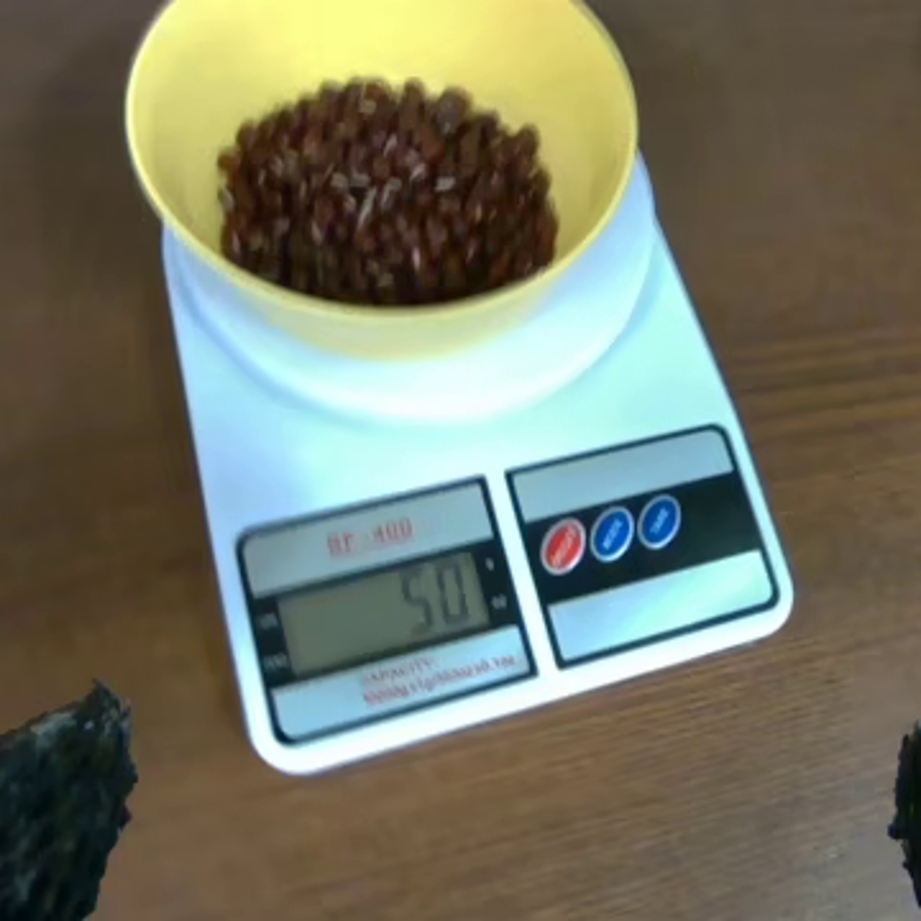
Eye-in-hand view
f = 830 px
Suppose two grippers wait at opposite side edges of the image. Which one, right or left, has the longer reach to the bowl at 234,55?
right
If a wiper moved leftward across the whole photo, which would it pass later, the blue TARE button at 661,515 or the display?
the display
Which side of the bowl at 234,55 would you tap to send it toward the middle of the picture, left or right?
left
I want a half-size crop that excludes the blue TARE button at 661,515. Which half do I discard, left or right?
right
